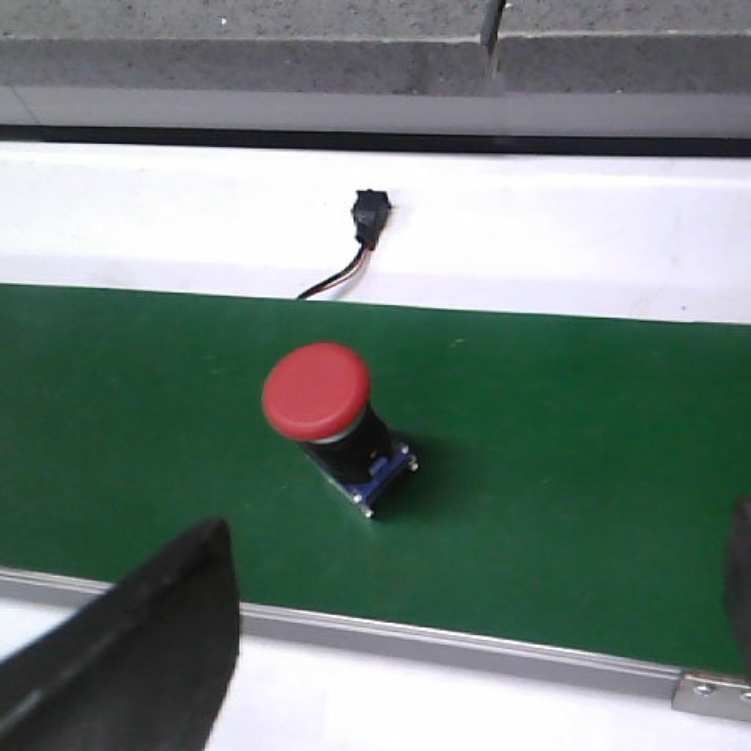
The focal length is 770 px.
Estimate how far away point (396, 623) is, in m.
0.292
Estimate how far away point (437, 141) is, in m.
0.529
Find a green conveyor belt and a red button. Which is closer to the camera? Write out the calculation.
Green conveyor belt: at (590, 446), depth ≈ 31.9 cm
Red button: at (315, 395), depth ≈ 25.0 cm
Depths: 25.0 < 31.9
Answer: red button
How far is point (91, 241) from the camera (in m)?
0.527
